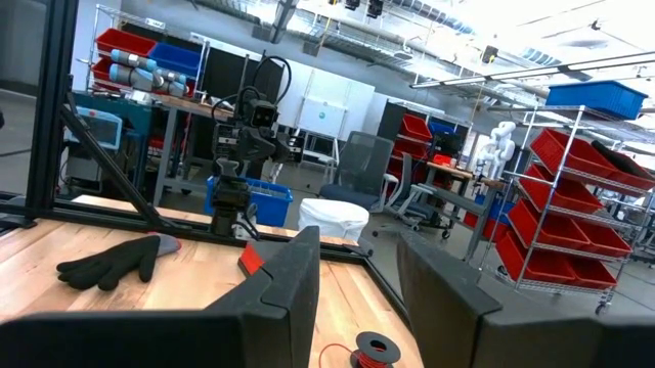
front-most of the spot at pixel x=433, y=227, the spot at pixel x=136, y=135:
spot at pixel x=136, y=135
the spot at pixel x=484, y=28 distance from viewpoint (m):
4.4
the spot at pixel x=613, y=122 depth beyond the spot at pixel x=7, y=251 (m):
2.1
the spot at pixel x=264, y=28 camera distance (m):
5.1
